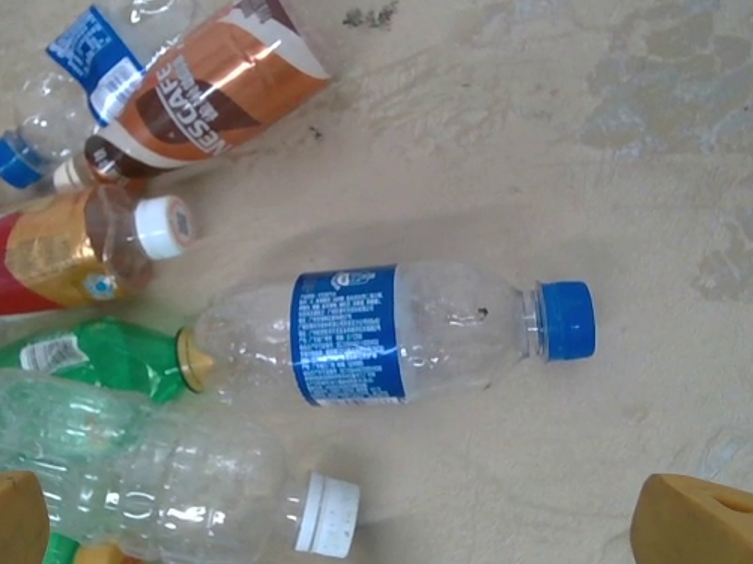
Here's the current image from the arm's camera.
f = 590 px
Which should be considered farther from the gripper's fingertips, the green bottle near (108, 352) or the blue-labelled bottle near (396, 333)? the green bottle
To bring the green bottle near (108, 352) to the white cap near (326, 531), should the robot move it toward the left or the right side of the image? right
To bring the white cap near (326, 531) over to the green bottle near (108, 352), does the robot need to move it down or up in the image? up
